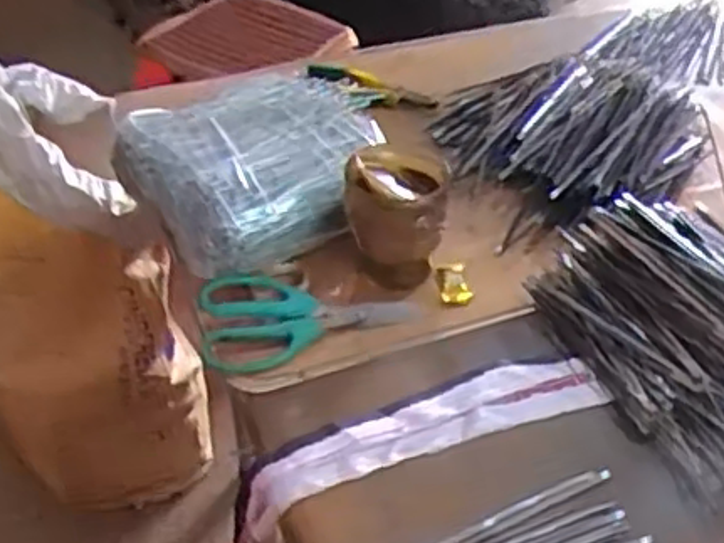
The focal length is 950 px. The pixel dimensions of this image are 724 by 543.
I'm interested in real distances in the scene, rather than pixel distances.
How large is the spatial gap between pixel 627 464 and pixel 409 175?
0.947 feet

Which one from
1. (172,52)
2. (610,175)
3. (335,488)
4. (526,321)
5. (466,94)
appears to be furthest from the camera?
(172,52)

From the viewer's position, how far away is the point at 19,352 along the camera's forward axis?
1218 millimetres

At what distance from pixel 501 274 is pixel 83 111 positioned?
0.691 meters

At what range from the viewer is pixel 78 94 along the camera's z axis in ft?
4.202

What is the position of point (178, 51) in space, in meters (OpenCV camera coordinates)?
(-0.255, -0.311, 1.378)

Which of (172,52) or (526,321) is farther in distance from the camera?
(172,52)

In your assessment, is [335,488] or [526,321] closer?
[335,488]

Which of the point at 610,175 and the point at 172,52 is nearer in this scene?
the point at 610,175

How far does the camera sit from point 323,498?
65.6 cm

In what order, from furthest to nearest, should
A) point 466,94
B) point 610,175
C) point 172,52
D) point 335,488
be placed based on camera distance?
point 172,52
point 466,94
point 610,175
point 335,488

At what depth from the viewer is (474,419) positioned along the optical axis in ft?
2.298

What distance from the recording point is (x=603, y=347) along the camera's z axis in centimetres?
73.0

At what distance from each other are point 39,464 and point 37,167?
48.4 cm

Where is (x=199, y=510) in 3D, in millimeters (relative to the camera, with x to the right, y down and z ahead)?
(-227, 337, 1370)

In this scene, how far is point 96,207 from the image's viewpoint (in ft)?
3.541

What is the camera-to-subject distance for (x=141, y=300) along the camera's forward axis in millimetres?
1143

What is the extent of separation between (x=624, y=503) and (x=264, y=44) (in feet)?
3.029

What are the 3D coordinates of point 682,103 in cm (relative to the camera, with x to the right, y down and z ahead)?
(33.6, -17.7, 96.3)

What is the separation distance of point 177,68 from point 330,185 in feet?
2.176

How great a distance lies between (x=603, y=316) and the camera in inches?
29.19

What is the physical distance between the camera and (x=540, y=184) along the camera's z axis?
88.3 cm

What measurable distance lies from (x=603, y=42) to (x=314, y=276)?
19.55 inches
